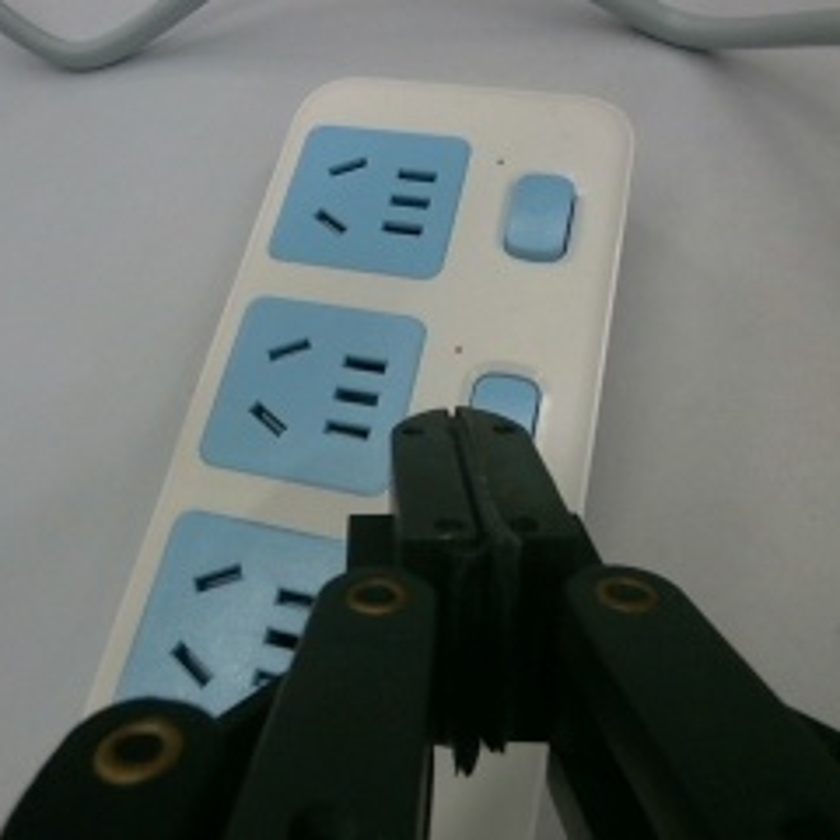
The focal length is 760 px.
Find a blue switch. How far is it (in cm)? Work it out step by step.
Position in the image: (544, 197)
Endpoints: (509, 218), (572, 218)
Size in pixels = 572 - 509 = 63 px
Actual size ≈ 1.2 cm
Distance = focal length × actual size / size in pixels = 760 × 1.2 / 63 = 14.5 cm
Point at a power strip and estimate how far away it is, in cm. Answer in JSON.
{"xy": [421, 302], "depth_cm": 14.0}
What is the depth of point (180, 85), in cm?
21.1
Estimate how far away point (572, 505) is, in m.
0.118
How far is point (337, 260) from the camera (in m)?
0.145
